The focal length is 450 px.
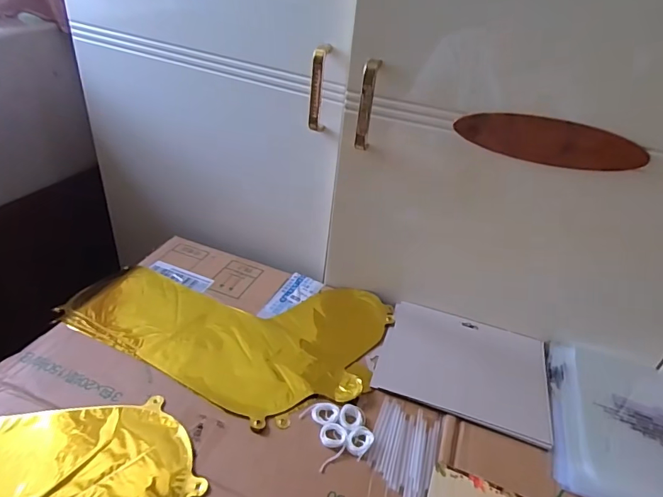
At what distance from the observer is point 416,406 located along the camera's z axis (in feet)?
1.702

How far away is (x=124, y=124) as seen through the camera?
814 millimetres

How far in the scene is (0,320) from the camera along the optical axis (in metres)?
0.822

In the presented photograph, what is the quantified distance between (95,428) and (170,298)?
20.9 centimetres

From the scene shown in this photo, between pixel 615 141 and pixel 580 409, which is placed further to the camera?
pixel 580 409

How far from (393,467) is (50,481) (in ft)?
1.050

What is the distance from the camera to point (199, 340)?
22.38 inches

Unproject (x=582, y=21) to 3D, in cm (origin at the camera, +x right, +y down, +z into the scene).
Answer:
(35.5, -32.0, 63.8)

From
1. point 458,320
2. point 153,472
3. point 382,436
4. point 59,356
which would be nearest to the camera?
point 153,472

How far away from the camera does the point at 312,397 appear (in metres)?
0.514

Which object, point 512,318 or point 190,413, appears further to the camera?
point 512,318

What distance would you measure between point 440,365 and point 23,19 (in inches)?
40.00

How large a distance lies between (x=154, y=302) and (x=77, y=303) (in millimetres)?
109

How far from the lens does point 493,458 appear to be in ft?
1.567

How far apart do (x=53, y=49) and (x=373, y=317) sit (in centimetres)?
89.0

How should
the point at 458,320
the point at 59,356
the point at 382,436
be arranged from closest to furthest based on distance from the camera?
the point at 382,436 → the point at 59,356 → the point at 458,320

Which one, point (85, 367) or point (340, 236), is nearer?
point (85, 367)

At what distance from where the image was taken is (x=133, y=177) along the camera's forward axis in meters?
0.898

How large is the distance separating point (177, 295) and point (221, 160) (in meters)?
0.372

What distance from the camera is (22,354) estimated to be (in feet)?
1.743

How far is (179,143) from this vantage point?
0.884m

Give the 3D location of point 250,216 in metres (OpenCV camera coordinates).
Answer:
(-0.180, -0.070, 0.998)

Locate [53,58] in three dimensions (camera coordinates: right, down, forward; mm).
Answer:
(-591, -403, 961)
